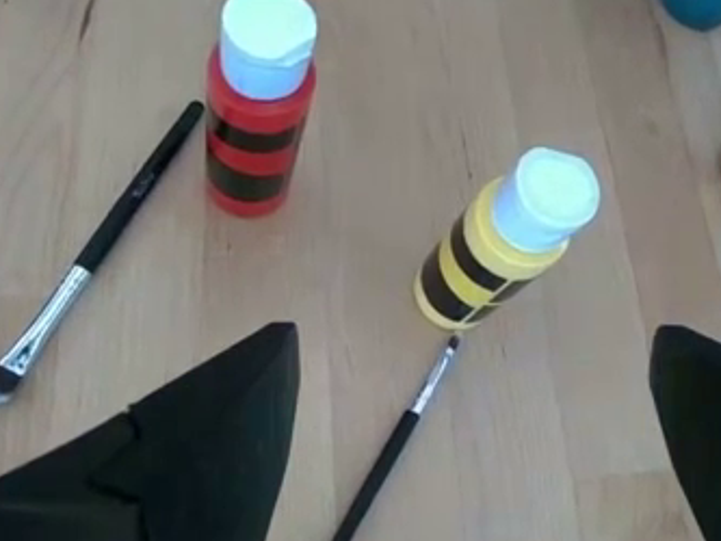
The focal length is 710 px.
Distance from the jaw tips to the brush seen at column 379, row 481 along the approach axis (mm)?
=> 108 mm.
Move the end effector until it points at the brush seen at column 379, row 481 — how far in each direction, sideways and vertical (mm)?
=> 24 mm left and 115 mm down.
would 190 mm of forward travel leave the gripper short of the yellow bottle seen at column 496, row 241
Reply YES or NO.
=> NO.
How far must I translate sideways so my jaws align with the yellow bottle seen at column 496, row 241 (mm)?
=> 14 mm right.
